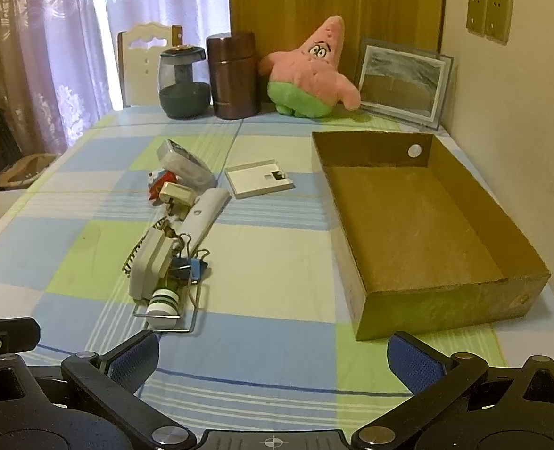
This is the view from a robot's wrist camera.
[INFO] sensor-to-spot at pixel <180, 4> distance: 137.8cm
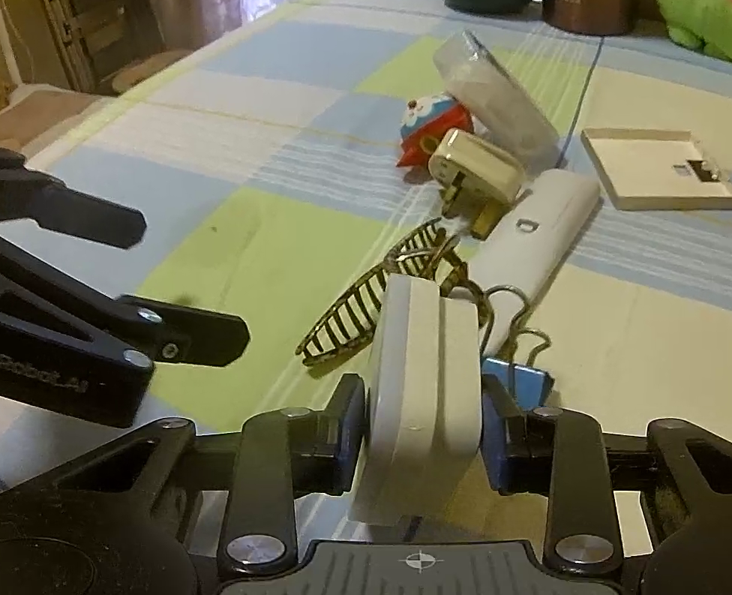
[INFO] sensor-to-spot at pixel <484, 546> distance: 6.0cm
